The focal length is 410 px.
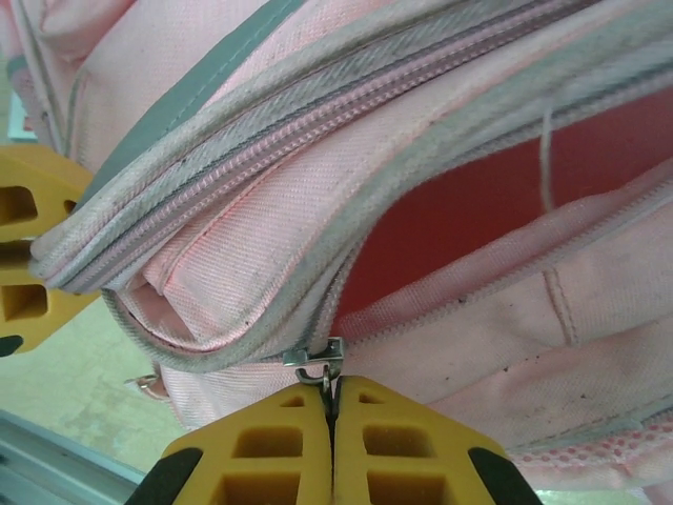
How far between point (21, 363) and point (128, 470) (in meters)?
0.13

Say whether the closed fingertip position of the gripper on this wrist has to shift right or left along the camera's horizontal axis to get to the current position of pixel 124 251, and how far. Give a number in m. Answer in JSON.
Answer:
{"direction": "left", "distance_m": 0.054}

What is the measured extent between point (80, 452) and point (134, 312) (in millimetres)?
277

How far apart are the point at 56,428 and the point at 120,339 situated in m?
0.10

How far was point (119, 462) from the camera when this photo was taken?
292 mm

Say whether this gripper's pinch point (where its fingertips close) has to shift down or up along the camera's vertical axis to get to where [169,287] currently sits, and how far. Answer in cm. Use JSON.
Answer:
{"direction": "up", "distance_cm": 2.6}

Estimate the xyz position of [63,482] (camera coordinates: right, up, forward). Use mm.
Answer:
(-210, -176, 310)

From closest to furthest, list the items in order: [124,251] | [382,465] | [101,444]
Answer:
[382,465] → [124,251] → [101,444]

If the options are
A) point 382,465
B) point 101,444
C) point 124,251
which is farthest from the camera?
point 101,444

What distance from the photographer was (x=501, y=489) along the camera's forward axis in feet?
0.18

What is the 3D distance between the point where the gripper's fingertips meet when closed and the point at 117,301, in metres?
0.07

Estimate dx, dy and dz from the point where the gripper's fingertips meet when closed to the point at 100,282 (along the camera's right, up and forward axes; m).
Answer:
(-0.062, 0.028, 0.011)

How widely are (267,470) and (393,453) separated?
0.03 metres

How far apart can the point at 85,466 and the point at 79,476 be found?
0.033 ft

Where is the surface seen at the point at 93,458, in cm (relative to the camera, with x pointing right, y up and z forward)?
(-18.2, -15.3, 30.1)

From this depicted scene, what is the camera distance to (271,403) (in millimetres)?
79

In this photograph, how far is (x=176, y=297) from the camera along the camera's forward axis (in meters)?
0.10

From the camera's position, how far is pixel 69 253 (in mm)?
98

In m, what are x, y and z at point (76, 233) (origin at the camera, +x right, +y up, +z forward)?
(-0.063, 0.004, 0.098)

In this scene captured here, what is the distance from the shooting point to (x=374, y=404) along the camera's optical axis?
0.258 feet

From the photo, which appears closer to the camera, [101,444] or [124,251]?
[124,251]

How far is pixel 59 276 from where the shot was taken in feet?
0.33

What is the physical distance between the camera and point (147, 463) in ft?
0.93

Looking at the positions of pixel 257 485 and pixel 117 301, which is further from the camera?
pixel 117 301

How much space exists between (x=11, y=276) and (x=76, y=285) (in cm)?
1.4

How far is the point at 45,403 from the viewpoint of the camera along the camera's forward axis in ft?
1.04
